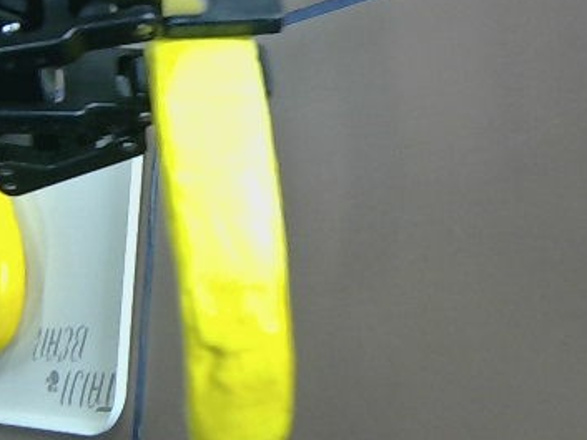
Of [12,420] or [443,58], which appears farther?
[12,420]

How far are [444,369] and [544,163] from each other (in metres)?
0.13

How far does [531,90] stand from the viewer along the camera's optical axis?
429 millimetres

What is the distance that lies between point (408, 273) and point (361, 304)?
4.0cm

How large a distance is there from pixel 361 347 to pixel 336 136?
141 millimetres

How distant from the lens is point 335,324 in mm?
504

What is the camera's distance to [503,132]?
43.8 centimetres

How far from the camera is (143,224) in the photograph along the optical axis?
651 millimetres

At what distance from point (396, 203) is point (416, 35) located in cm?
11.0

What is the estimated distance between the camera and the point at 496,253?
0.43 meters

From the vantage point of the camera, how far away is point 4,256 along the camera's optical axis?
736 mm

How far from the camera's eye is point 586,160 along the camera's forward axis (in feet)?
1.32

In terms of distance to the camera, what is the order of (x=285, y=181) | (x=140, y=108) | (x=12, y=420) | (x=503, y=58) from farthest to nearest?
(x=12, y=420)
(x=285, y=181)
(x=503, y=58)
(x=140, y=108)

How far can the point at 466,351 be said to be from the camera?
43.9cm

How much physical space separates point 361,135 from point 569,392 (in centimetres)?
20.7

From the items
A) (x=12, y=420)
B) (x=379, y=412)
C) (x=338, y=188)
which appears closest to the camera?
(x=379, y=412)

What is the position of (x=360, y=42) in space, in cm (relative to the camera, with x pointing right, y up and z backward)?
(4.6, 12.2, -51.9)

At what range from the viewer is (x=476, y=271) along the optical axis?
0.44 meters

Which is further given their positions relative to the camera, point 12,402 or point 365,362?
point 12,402

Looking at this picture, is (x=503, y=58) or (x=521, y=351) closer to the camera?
(x=521, y=351)

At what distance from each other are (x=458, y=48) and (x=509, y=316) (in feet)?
0.54

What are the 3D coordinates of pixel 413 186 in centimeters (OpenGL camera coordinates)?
(7.5, 2.1, -47.6)

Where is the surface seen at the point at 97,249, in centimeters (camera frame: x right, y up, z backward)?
(-17.0, -2.5, -68.7)
